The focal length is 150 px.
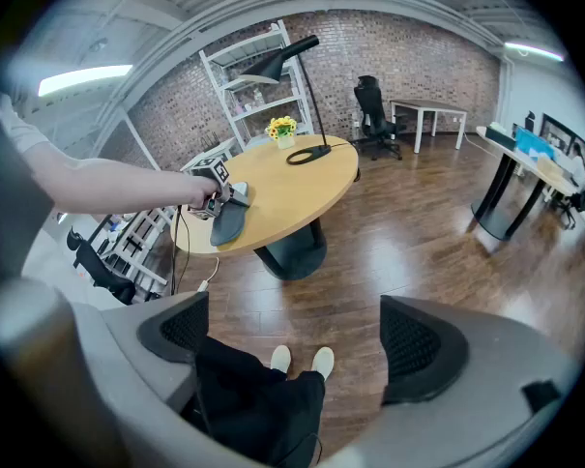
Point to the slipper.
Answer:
(228,224)

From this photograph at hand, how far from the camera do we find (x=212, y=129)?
2209 millimetres

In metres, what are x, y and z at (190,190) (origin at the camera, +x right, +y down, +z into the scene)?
(-0.233, -0.097, 0.289)

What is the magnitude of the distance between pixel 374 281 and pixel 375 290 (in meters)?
0.07

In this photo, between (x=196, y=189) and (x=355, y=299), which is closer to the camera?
(x=196, y=189)

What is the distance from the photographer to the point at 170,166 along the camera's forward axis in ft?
8.71

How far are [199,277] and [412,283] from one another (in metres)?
1.97

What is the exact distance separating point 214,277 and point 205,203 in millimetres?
1293

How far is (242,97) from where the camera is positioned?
68.06 inches

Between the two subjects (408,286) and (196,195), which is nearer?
(196,195)

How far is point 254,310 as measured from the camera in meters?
1.08

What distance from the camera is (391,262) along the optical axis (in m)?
0.99

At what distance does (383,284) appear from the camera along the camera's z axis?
0.93m

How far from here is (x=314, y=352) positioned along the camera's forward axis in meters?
0.81

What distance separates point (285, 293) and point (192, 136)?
3315 mm

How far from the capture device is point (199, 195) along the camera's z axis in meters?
0.31

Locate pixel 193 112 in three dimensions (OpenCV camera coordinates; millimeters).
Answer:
(-1880, -2271, 1944)
